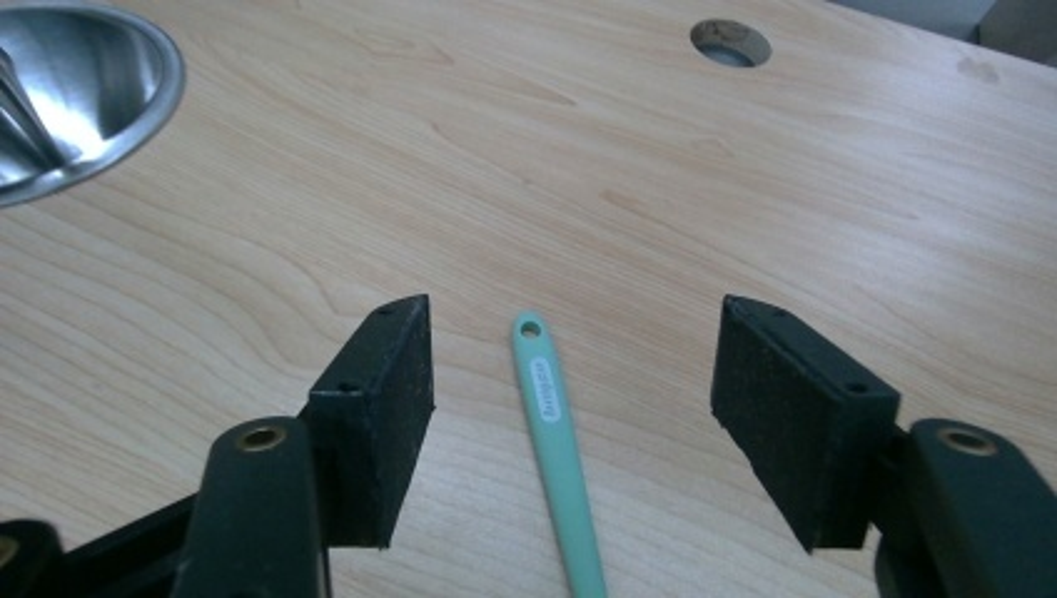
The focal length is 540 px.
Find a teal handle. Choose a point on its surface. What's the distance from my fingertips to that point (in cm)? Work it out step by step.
Where the fingertips would meet: at (570, 330), depth ≈ 11.2 cm
Teal handle: at (552, 427), depth ≈ 18.0 cm
Forward = object depth - fingertip depth = 18.0 - 11.2 = 6.8 cm
Right of the fingertips ≈ -0.1 cm
Down from the fingertips ≈ 3.6 cm
Straight-line distance = √(forward² + right² + down²) = √(6.8² + (-0.1)² + 3.6²) = 7.7 cm
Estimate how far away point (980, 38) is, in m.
1.45
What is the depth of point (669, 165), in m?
0.26
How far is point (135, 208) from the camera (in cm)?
22.3
